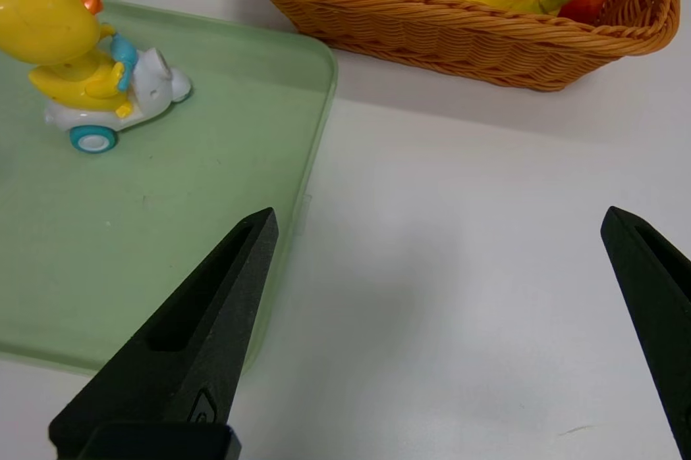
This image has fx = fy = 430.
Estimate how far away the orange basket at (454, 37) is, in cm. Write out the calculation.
Actual size ≈ 23.3 cm
Opposite edges: (329, 45), (666, 45)
Apparent size = 666 - 329 = 337 px
Distance = focal length * actual size / apparent size = 430 * 23.3 / 337 = 29.7 cm
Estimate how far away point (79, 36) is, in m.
0.227
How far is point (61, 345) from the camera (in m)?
0.256
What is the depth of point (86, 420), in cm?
6.0
